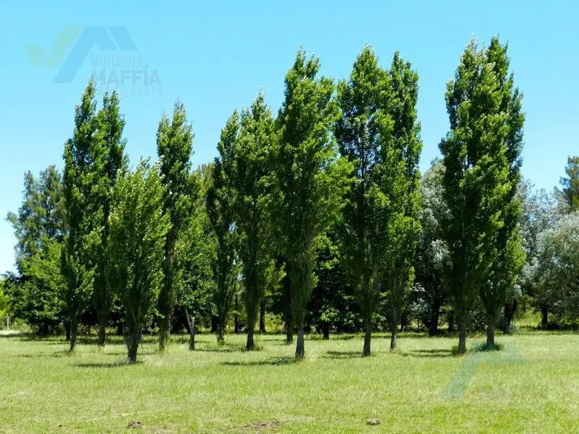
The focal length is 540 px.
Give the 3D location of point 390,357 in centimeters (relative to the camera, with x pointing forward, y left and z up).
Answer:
(2809, -526, -732)

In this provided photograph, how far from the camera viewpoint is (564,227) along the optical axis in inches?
1927

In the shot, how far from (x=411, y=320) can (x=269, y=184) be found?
46.2 m

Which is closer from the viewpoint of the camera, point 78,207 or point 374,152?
point 374,152

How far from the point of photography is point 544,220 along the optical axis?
52.4 m

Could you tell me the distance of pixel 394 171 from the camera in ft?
102

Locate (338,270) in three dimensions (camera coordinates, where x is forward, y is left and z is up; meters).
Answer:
(53.56, -4.84, -5.34)

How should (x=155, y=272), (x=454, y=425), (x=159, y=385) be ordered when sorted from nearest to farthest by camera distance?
(x=454, y=425) < (x=159, y=385) < (x=155, y=272)

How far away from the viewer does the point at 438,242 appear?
157 ft

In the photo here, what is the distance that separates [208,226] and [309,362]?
25665mm

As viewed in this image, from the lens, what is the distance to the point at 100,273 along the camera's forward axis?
127 feet

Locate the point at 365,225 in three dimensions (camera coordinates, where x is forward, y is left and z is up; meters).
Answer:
(30.52, -4.28, -0.49)

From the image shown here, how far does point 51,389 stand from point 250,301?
18815mm

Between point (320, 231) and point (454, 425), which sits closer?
point (454, 425)

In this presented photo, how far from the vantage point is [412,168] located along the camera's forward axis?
1401 inches

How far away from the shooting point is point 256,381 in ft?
64.6

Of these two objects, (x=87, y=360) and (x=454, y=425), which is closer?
(x=454, y=425)

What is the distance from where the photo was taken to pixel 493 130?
31453mm

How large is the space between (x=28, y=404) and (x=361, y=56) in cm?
2469

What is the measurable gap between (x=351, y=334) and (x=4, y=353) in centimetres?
3337

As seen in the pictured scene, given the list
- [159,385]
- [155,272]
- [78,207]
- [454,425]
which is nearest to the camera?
[454,425]

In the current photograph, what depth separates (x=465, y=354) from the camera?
29375 millimetres

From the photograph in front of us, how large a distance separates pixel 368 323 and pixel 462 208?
8.59 m
